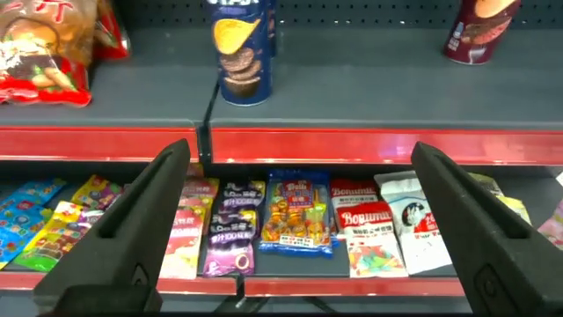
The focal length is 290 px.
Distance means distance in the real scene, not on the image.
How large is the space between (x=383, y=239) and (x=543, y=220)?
0.426 metres

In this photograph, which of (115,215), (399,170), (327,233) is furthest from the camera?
(399,170)

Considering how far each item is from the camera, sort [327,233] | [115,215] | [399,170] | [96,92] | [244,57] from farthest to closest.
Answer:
1. [399,170]
2. [327,233]
3. [96,92]
4. [244,57]
5. [115,215]

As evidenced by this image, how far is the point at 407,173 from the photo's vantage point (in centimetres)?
74.0

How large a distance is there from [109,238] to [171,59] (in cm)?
41.8

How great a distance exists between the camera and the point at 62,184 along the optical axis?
2.531 ft

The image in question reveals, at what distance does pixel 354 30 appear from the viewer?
0.521 meters

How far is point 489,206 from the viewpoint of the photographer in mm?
88

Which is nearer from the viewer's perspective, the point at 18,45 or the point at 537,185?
the point at 18,45

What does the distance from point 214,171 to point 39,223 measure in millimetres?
449

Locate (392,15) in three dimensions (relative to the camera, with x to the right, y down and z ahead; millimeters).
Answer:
(201, -265, 514)

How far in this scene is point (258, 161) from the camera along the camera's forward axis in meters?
0.326

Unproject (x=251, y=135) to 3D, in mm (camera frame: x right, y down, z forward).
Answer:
(-32, -30, 315)

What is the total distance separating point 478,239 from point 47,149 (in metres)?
0.421

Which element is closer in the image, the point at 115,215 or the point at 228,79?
the point at 115,215

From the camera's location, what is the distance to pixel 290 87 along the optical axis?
37.4 cm

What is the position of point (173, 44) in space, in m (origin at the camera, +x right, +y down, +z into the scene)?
(-0.177, -0.197, 0.477)

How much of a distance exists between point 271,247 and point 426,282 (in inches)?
13.52

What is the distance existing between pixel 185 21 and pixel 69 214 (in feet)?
1.765

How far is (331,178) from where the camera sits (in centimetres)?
77.8

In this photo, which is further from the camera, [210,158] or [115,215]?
[210,158]

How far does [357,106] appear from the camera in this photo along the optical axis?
1.126 ft

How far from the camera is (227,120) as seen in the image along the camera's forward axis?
32.2 centimetres
